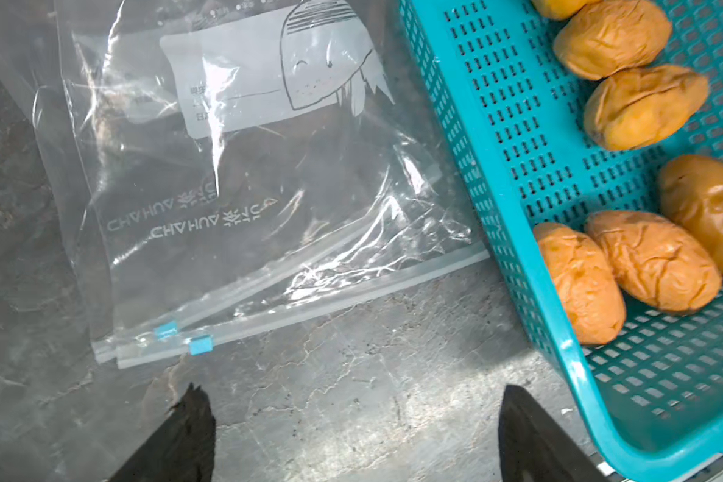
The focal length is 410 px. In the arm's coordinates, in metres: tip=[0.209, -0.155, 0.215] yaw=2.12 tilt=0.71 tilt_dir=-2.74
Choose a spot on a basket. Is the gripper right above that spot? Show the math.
Basket: at (694, 379)
Going straight down, the gripper lands at: (321, 328)
Gap right in the picture: about 0.213 m
Gap up in the picture: about -0.023 m
Picture right, in the arm's axes = (cos(yaw), sin(yaw)) = (cos(2.12), sin(2.12)) = (-0.522, 0.853)
Picture up, in the arm's axes = (-sin(yaw), cos(yaw)) = (-0.853, -0.522)
Move = gap right * picture right + gap up * picture up = 0.213 * (-0.522, 0.853) + (-0.023) * (-0.853, -0.522) = (-0.092, 0.194) m
Goal = tip + move = (0.209, -0.155) + (-0.092, 0.194) = (0.117, 0.039) m
Length of the move = sqrt((-0.092)^2 + 0.194^2) = 0.215 m
Lined up (within 0.02 m)? 0.215 >= 0.02, so no
